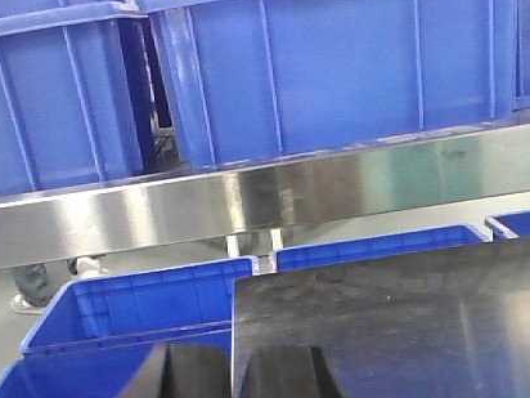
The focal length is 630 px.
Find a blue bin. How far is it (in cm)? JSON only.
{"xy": [306, 59], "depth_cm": 58.7}
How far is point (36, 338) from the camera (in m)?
1.138
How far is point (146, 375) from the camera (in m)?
0.105
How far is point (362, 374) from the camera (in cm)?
41.9
